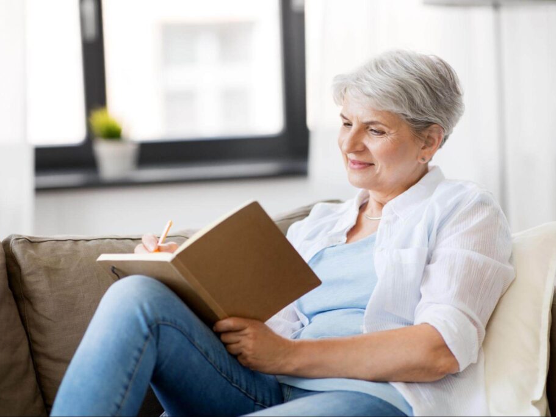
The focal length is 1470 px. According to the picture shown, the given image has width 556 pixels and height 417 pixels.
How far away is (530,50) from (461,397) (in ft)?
8.37

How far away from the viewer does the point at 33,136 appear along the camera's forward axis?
540 cm

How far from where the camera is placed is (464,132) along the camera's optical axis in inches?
198

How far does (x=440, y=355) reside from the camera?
2586 mm

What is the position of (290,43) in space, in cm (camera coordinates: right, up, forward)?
(5, 62, 557)

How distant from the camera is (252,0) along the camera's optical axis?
18.3 ft

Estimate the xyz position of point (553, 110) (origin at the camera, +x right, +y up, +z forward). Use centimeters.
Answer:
(94, 33, 502)

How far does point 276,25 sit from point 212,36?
25 cm

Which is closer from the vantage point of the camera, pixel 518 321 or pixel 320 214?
pixel 518 321

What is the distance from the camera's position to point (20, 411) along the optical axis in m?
3.02

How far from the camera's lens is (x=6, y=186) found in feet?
14.9

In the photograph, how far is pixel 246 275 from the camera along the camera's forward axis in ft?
8.44

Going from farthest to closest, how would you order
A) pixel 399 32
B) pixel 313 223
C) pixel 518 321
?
pixel 399 32
pixel 313 223
pixel 518 321

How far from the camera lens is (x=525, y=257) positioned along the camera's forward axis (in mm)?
2998

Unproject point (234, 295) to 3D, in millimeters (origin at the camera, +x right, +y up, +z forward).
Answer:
(-77, -152, 2590)

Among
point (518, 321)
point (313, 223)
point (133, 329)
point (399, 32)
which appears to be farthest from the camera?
point (399, 32)

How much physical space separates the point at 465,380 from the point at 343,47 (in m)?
2.39

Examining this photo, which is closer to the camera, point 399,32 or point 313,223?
point 313,223

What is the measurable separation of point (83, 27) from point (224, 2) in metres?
0.57

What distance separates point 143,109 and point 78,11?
48cm

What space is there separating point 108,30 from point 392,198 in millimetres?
2464

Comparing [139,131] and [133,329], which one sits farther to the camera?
[139,131]

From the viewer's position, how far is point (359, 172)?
124 inches
